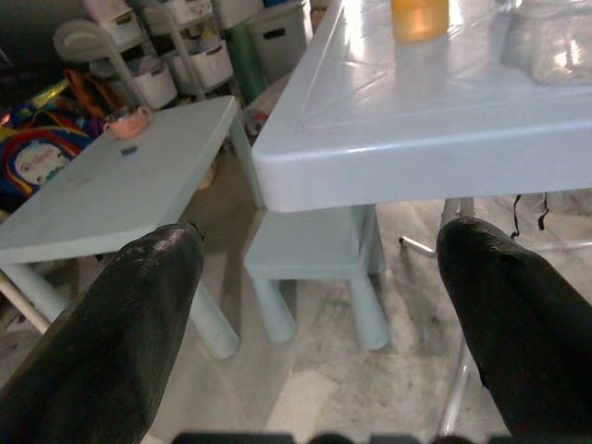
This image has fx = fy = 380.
Point (510, 100) appears at a camera distance of 0.23 m.
The camera sees point (454, 26) at a depth of 0.37 m.
Point (320, 264) appears at a camera distance of 0.80 m.
Point (129, 323) lies at roughly 0.06 m from the camera.
